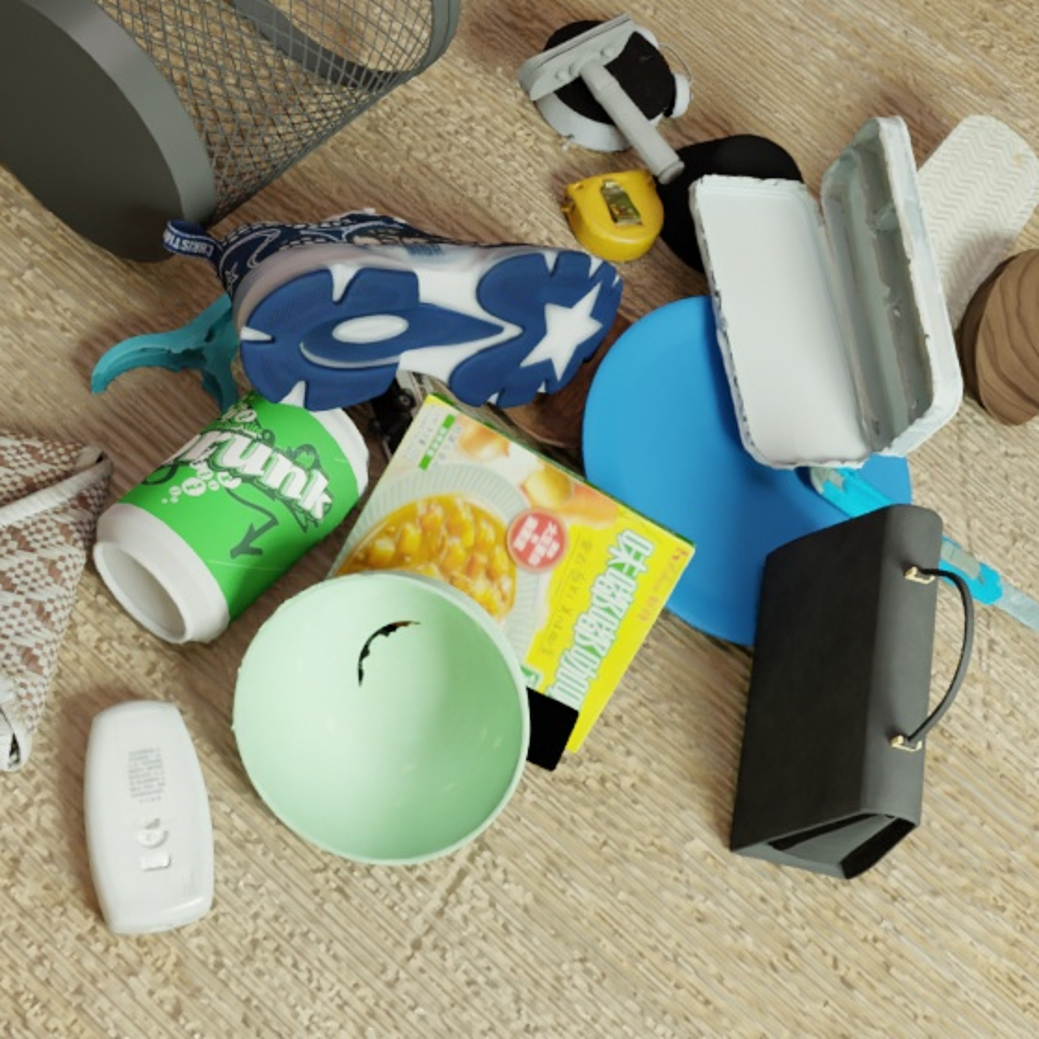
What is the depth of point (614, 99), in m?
1.106
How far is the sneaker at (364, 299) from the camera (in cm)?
97.6
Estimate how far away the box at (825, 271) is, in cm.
103.4
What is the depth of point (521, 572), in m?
0.917
